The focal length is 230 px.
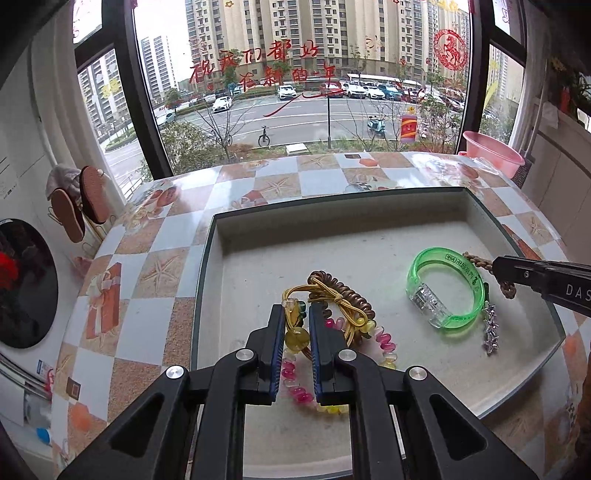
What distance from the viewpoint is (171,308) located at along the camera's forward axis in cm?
17.9

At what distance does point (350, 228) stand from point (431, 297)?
104 millimetres

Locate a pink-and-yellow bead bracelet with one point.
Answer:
(384, 342)

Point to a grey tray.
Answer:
[369, 222]

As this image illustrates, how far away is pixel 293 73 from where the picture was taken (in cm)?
75.5

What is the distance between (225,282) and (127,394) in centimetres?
14.0

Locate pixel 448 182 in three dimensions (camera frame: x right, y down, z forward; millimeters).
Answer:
(233, -108, 284)

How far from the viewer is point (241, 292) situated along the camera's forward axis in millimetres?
184

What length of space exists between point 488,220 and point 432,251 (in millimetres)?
96

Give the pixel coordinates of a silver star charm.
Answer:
[490, 329]

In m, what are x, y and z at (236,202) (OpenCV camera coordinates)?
(-0.077, -0.063, 0.277)

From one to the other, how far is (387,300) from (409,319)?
0.024 metres

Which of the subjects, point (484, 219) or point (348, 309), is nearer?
point (348, 309)

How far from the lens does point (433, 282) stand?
6.77 inches

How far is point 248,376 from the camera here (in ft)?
0.229

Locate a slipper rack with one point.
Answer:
[78,207]

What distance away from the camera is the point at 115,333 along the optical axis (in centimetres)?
15.9

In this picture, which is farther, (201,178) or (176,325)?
(201,178)

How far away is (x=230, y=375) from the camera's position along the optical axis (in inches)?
2.54

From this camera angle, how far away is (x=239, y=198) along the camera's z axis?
284mm

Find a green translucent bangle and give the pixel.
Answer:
(443, 284)

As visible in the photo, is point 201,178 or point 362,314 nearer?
point 362,314

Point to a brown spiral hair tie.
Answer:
[355,295]
